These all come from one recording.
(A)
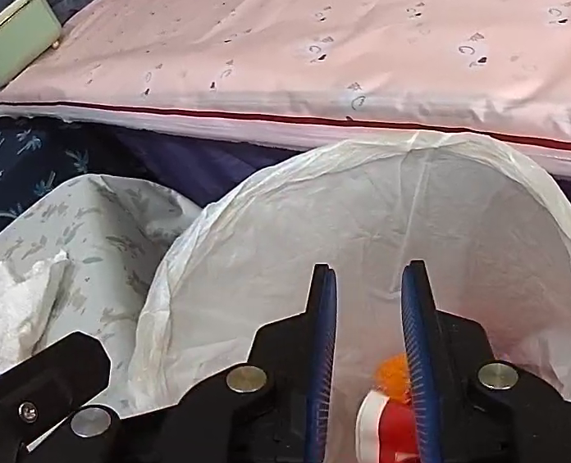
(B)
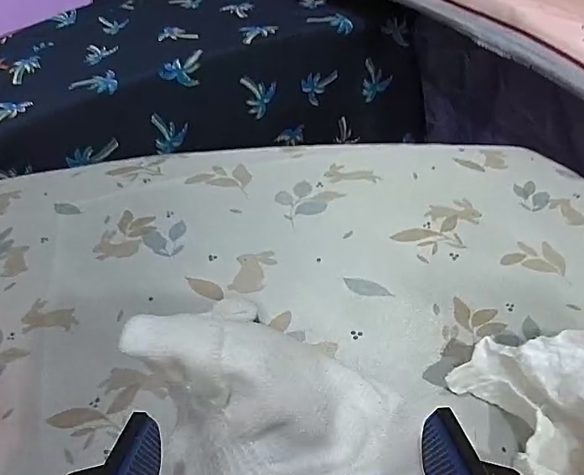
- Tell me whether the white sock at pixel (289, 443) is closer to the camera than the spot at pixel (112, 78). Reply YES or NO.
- YES
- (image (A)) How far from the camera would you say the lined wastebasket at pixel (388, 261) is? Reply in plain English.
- The picture puts the lined wastebasket at pixel (388, 261) at a depth of 14.5 inches.
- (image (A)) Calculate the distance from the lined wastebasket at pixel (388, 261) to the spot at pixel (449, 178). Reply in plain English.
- The spot at pixel (449, 178) lies at a distance from the lined wastebasket at pixel (388, 261) of about 3.9 inches.
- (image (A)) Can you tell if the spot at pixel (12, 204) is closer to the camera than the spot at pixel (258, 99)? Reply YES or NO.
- NO
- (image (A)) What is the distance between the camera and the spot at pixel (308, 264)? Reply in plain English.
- The spot at pixel (308, 264) has a depth from the camera of 14.2 inches.
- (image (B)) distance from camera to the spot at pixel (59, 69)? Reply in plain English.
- The picture puts the spot at pixel (59, 69) at a depth of 18.9 inches.
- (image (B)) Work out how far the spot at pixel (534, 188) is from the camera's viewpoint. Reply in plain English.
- In camera coordinates, the spot at pixel (534, 188) has a depth of 10.4 inches.
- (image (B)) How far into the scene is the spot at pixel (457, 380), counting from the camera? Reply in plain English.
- The spot at pixel (457, 380) appears at a camera distance of 6.7 inches.
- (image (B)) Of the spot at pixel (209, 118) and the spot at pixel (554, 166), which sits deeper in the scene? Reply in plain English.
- Given the spot at pixel (209, 118) and the spot at pixel (554, 166), the farther one from the lens is the spot at pixel (209, 118).
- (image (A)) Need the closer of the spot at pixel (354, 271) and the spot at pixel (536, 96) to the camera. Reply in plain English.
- In the comparison between the spot at pixel (354, 271) and the spot at pixel (536, 96), the closer to the camera is the spot at pixel (536, 96).
